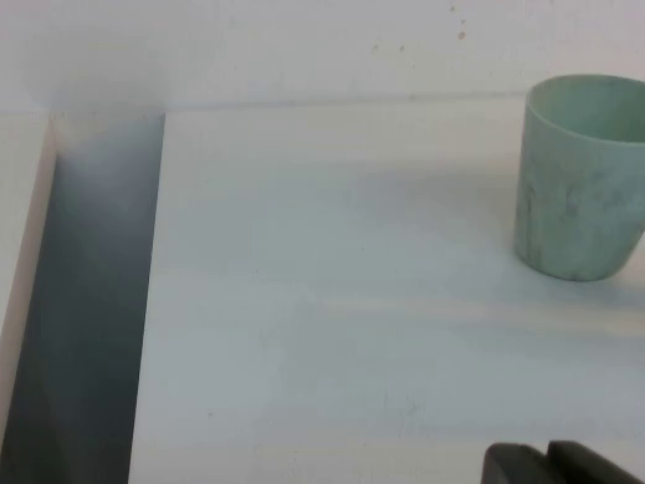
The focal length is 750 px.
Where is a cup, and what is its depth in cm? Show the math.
Location: (579, 212)
Edges: (579, 75), (579, 280)
Size in pixels = 280 - 75 = 205 px
Real size: about 10.6 cm
Distance from the camera = focal length * real size / size in pixels = 750 * 10.6 / 205 = 38.8 cm
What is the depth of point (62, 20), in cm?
53.9
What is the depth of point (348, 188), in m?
0.48
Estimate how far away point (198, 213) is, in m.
0.47
